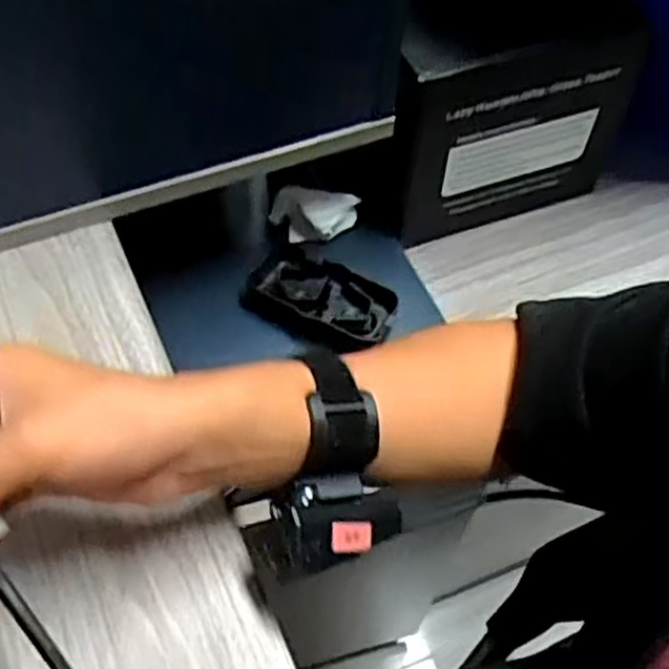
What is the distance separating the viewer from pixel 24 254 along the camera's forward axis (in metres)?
0.476

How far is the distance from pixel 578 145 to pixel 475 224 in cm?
9.8

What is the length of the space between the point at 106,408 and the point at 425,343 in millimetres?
165

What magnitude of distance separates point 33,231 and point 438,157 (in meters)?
0.287

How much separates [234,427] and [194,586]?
0.330 ft

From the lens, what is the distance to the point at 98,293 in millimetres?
465

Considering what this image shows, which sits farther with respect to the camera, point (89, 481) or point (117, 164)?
point (117, 164)

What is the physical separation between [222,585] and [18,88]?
31.3cm

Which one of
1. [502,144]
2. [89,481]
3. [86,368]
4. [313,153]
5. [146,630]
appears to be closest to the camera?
[89,481]

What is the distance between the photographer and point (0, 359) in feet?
1.004

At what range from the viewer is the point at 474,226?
659mm

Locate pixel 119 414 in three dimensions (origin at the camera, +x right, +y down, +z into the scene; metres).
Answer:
(-0.082, 0.031, 0.294)

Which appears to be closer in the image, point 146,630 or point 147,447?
point 147,447

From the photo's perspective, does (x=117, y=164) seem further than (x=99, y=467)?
Yes

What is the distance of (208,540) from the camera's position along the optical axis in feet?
1.249

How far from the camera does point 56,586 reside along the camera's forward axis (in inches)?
14.28

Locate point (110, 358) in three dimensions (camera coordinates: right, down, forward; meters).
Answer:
(-0.127, 0.014, 0.439)

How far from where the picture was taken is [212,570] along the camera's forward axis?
1.214ft

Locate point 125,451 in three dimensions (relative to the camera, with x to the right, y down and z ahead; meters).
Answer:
(-0.079, 0.044, 0.290)

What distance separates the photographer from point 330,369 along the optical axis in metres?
0.357

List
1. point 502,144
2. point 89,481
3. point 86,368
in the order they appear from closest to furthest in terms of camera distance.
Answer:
1. point 89,481
2. point 86,368
3. point 502,144

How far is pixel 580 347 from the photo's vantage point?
1.178ft

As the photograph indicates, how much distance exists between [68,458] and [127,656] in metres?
0.119
